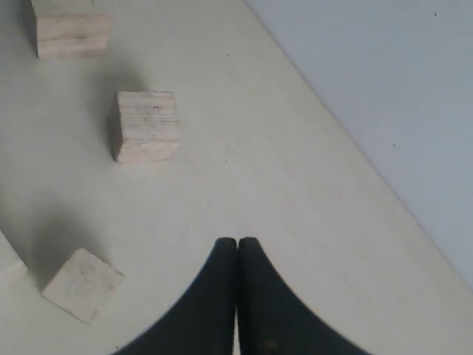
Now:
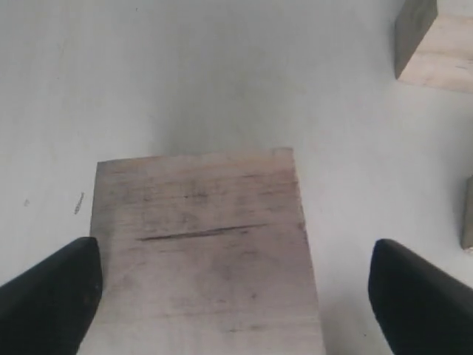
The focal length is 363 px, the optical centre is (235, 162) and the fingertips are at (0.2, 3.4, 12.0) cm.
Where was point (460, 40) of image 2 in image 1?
[63, 28]
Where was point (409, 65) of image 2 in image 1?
[40, 48]
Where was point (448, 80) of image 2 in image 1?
[75, 52]
